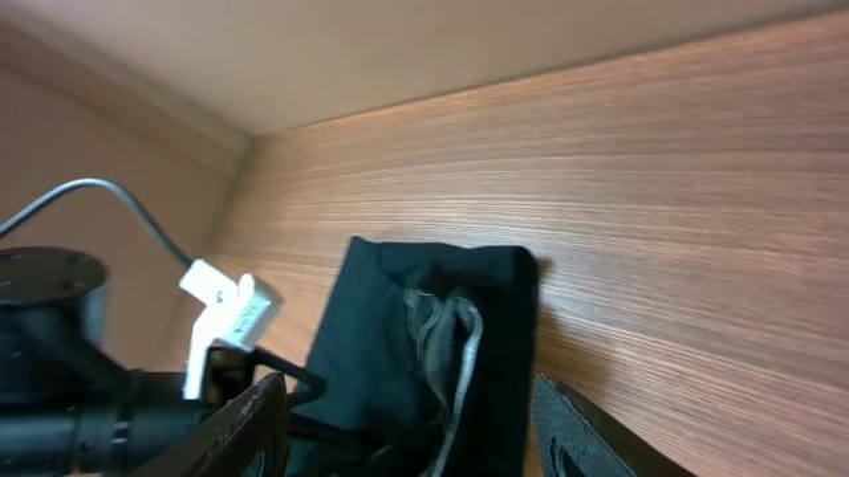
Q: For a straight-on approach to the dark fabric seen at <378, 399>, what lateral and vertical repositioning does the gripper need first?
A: 3.9cm to the left, 22.0cm down
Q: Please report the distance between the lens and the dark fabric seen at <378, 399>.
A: 38.3cm
